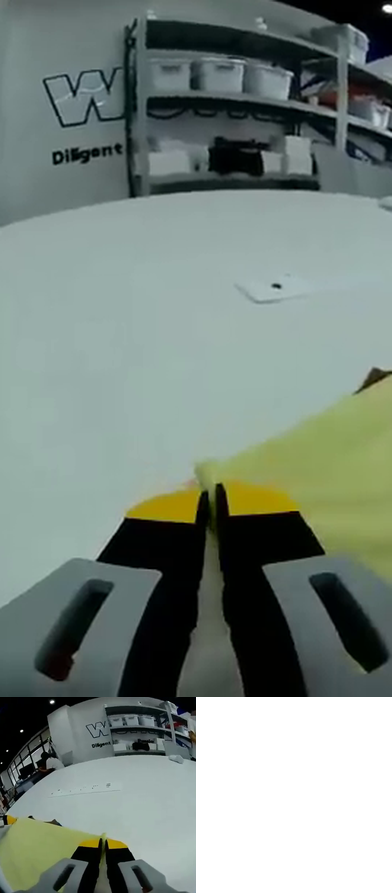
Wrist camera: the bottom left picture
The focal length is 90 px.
Prompt: how far away is the garment at (42, 850) from the long thin strip at (85, 790)
(in millimeters) Roughly is fine. Reply in plain English.
Response: The distance is about 209 mm.

Prompt: Hey, which is nearer the camera, the garment at (42, 850) or the long thin strip at (85, 790)? Reply in plain English.
Response: The garment sits closer.

Prompt: How far is the point at (59, 767) from where the picture was taken? (in millimeters) Roughly is fine. Reply in plain English.
Response: Maybe 1755 mm.

